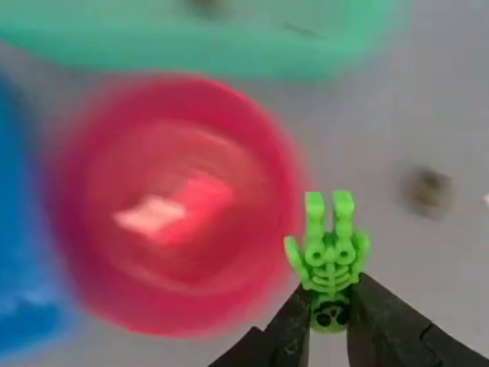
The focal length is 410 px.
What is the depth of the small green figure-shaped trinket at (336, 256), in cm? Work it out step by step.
Actual span ≈ 1.9 cm
Edges: (296, 271), (368, 246)
Apparent span = √((368 - 296)² + (271 - 246)²) = 76 px
Depth = focal length · actual span / apparent span = 410 · 1.9 / 76 = 10.2 cm
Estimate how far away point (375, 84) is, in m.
0.24
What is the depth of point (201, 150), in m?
0.23
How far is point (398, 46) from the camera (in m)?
0.24
